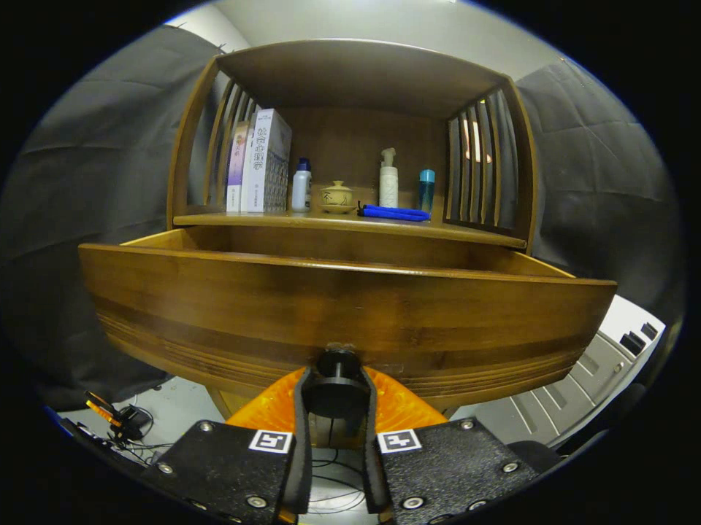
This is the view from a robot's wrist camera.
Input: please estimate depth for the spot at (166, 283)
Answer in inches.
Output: 5.2in
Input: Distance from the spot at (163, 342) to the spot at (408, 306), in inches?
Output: 7.9in
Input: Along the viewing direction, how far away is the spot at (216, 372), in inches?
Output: 6.0in
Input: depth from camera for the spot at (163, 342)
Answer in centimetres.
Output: 14.7cm
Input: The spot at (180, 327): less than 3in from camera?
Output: no
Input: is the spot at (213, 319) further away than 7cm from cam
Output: yes
